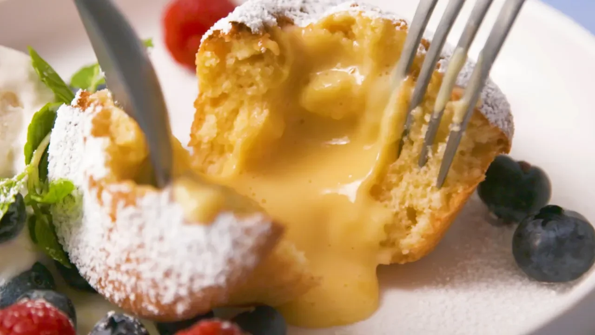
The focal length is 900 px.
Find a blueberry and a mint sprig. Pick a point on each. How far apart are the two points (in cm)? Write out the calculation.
Blueberry: pixel (514, 189), depth ≈ 17.8 cm
Mint sprig: pixel (39, 157), depth ≈ 17.5 cm
Gap across the image ≈ 9.4 cm
Depth gap = 17.8 - 17.5 = 0.3 cm
Distance = √(gap across the image² + depth gap²) = √(9.4² + 0.3²) = 9.4 cm
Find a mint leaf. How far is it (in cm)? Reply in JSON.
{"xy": [40, 128], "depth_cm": 18.1}
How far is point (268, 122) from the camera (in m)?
0.176
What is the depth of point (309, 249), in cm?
17.0
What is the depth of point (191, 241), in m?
0.147
